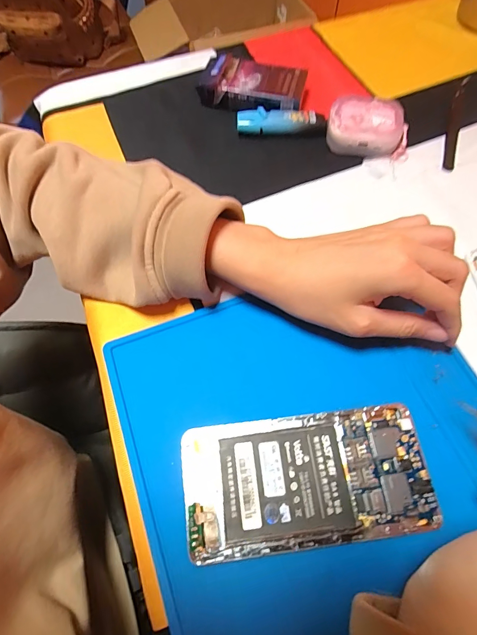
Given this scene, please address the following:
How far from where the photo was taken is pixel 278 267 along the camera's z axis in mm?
227

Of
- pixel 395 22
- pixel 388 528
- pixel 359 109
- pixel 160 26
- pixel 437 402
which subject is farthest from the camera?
pixel 160 26

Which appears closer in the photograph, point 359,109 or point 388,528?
point 388,528

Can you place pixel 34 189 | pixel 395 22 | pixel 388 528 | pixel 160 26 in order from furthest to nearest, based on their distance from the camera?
pixel 160 26, pixel 395 22, pixel 34 189, pixel 388 528

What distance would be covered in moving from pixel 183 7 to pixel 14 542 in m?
1.131

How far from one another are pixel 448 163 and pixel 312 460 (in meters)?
0.289

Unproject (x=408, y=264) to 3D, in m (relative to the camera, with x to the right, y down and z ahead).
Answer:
(0.093, -0.029, 0.193)

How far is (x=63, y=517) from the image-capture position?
12.04 inches

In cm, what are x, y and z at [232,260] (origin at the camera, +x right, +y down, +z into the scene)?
(-0.4, -3.6, 23.1)

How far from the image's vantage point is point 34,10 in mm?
812

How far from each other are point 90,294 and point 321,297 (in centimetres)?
16.4

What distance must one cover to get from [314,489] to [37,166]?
0.281 metres

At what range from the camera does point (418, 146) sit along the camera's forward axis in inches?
13.13

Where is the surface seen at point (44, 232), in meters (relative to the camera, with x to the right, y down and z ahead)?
(-0.134, -0.058, 0.252)

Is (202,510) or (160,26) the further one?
(160,26)

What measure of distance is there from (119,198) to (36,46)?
101.0 centimetres

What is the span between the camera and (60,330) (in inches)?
18.33

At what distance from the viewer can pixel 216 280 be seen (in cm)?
25.8

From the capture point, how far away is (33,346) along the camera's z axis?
1.475 feet

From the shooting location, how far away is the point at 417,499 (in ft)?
0.646

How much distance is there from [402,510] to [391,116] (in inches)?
12.36

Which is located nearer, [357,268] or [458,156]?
[357,268]

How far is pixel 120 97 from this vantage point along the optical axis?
1.285 feet
